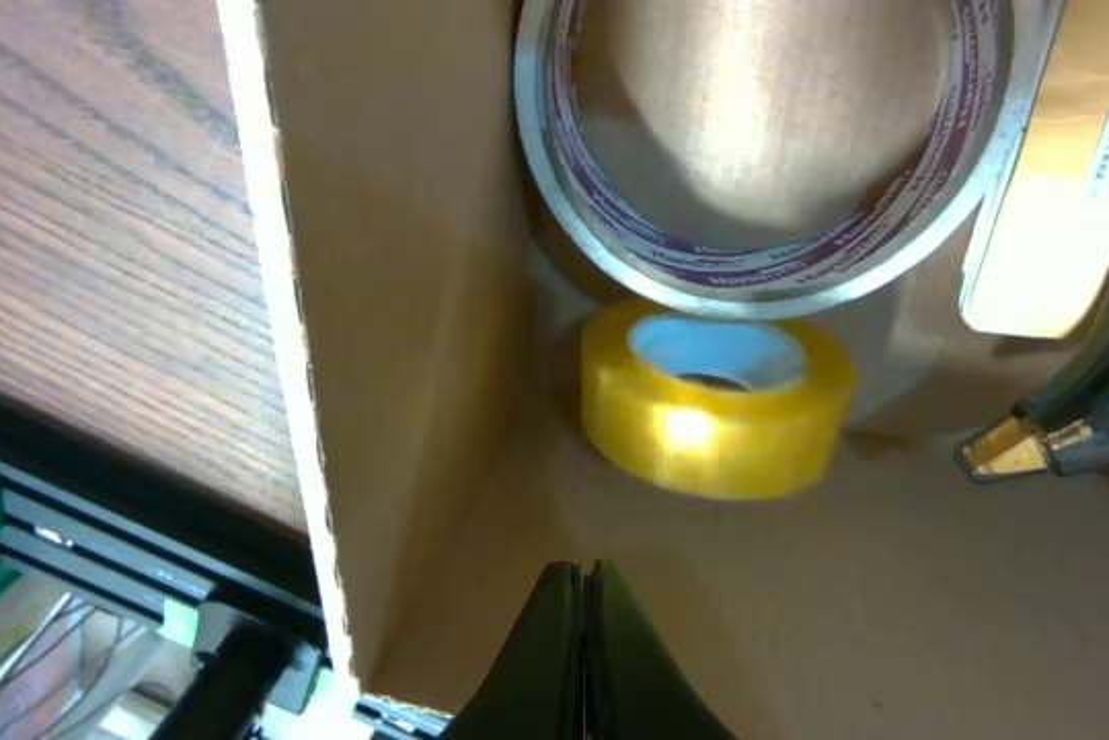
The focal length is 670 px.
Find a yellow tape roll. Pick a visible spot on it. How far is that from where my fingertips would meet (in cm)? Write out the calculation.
Where the fingertips would meet: pixel (579, 611), depth: about 9.5 cm
Yellow tape roll: pixel (717, 397), depth: about 13.1 cm
Forward = object depth - fingertip depth = 13.1 - 9.5 = 3.6 cm
Right of the fingertips: about 2.7 cm
Down from the fingertips: about -2.9 cm
Total distance = sqrt(forward^2 + right^2 + down^2) = sqrt(3.6^2 + 2.7^2 + (-2.9)^2) = 5.4 cm
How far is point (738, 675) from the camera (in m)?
0.111
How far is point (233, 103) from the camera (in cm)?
16.5
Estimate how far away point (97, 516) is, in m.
0.227
